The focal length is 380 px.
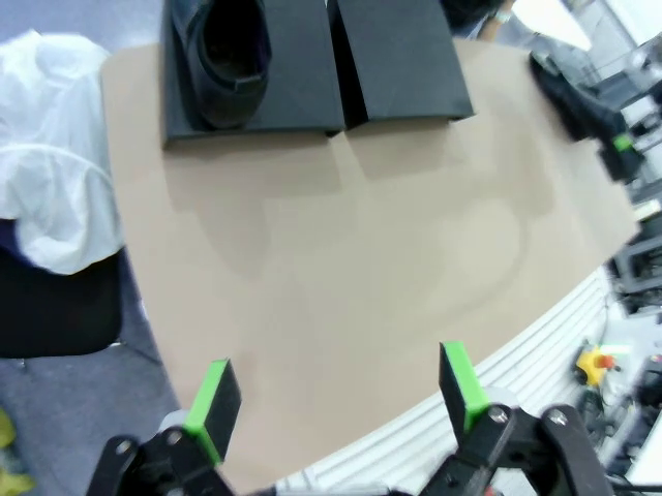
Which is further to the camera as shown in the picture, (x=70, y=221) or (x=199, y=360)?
(x=70, y=221)

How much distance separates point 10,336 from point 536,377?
1249mm

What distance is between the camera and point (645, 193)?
85.93 inches

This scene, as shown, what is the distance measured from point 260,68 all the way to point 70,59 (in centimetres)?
49.8

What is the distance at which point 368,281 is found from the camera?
1.573ft

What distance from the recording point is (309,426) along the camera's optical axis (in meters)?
0.41

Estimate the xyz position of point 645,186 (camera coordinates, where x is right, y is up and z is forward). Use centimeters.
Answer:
(261.3, 56.1, 229.7)

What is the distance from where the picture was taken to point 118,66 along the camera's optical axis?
1.358ft

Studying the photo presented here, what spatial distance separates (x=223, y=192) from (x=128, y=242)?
12.8 centimetres

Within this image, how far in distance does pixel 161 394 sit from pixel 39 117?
97.6 cm

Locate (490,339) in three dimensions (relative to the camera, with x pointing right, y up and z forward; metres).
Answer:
(0.244, -0.131, 0.532)

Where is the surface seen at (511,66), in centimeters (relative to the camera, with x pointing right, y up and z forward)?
(43.7, 45.6, 76.2)

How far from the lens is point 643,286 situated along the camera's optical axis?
2.11m

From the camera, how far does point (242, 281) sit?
42.0 centimetres

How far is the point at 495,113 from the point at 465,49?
170mm

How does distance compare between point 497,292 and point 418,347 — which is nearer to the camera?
point 418,347

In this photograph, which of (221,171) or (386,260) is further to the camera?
(386,260)

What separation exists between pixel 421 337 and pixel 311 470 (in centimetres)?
27.8

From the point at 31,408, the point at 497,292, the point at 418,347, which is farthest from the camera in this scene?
the point at 31,408

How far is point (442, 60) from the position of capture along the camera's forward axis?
1.726 ft

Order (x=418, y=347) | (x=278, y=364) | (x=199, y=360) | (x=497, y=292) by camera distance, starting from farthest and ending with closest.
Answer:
(x=497, y=292) → (x=418, y=347) → (x=278, y=364) → (x=199, y=360)

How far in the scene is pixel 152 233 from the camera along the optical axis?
0.39 metres

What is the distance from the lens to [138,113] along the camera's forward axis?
0.41 m
